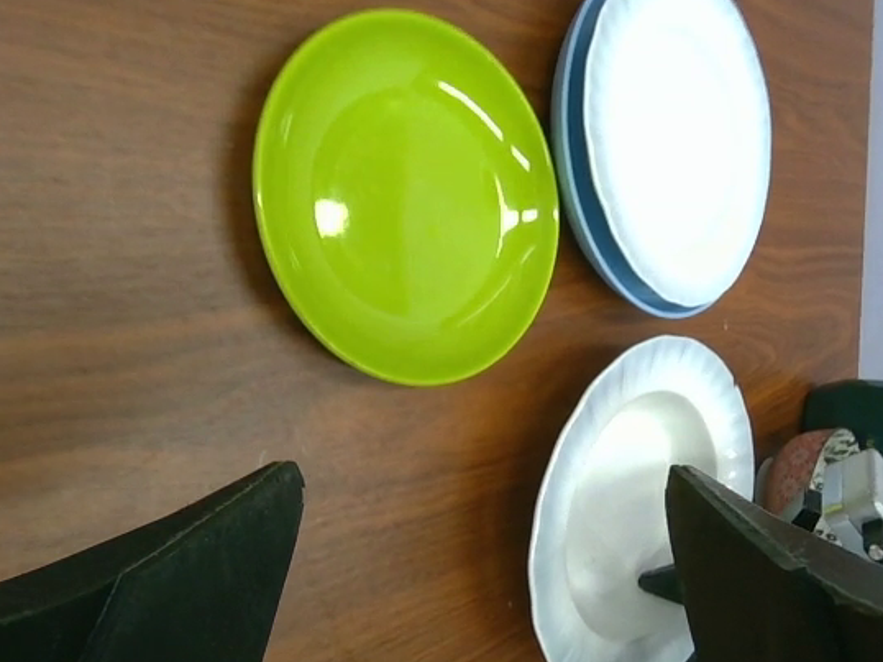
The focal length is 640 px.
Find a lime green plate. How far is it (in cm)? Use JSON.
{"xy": [402, 179], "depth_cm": 26.6}
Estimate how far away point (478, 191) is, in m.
0.29
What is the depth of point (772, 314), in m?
0.52
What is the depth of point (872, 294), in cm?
70.8
